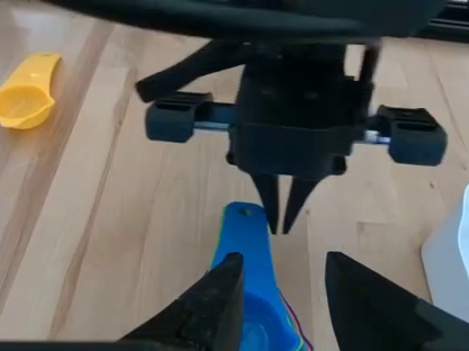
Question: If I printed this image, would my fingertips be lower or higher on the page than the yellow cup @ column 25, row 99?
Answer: Lower.

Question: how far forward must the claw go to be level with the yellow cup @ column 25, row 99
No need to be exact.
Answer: 27 cm.

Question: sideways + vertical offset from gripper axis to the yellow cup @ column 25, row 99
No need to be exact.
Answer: Left: 23 cm; up: 3 cm.

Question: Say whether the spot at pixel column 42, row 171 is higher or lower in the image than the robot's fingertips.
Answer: Higher.

